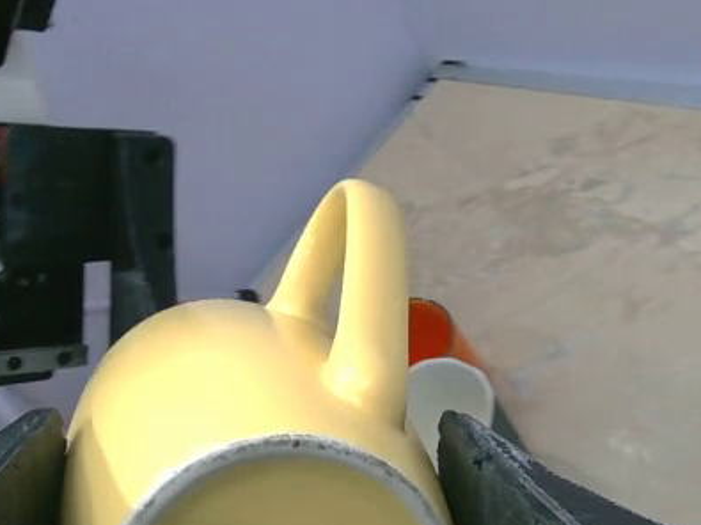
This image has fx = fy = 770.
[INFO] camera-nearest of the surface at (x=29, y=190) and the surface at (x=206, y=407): the surface at (x=206, y=407)
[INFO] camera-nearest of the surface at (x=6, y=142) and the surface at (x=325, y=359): the surface at (x=325, y=359)
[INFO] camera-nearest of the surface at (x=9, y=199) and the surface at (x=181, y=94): the surface at (x=9, y=199)
